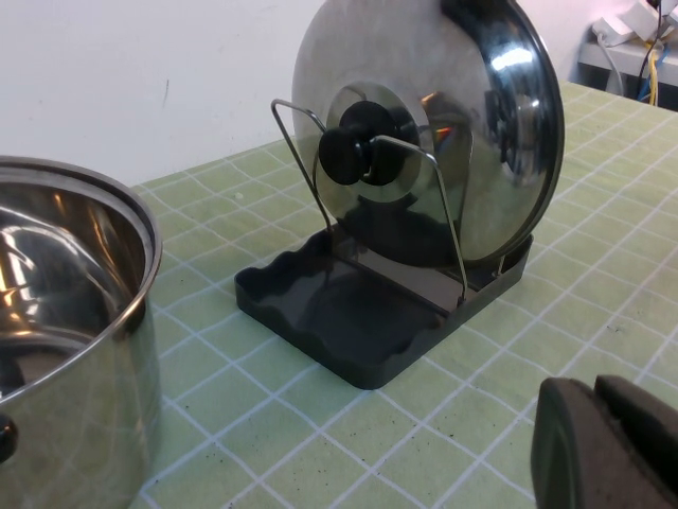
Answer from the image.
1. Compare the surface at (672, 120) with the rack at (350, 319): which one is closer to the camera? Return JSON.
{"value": "rack at (350, 319)"}
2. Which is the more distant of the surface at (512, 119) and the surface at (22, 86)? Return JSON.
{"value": "surface at (22, 86)"}
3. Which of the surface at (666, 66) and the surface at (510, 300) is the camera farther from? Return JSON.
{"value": "surface at (666, 66)"}
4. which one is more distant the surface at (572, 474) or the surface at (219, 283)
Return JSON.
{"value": "surface at (219, 283)"}
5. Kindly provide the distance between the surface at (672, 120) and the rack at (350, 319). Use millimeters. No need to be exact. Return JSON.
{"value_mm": 662}
